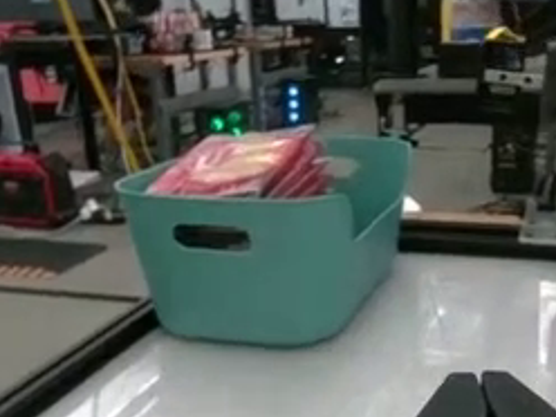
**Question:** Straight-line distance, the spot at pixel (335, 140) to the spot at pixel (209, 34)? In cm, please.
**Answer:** About 446.4 cm.

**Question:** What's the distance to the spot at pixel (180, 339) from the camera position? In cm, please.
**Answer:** About 58.3 cm.

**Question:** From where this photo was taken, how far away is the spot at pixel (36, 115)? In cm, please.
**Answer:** About 483.2 cm.

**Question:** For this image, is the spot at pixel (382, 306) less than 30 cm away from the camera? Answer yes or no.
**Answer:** No.

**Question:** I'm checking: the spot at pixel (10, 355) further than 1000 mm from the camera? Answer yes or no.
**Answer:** Yes.

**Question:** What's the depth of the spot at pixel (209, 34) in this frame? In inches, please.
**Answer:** About 199.4 in.

